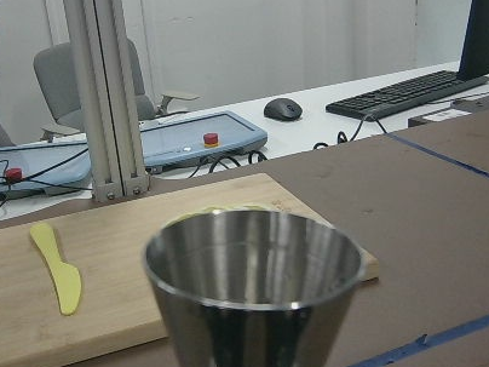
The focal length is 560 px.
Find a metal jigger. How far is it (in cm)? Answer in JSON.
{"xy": [254, 285], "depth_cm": 17.4}
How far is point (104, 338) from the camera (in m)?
0.418
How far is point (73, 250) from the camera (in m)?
0.547
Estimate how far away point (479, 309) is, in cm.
43.2
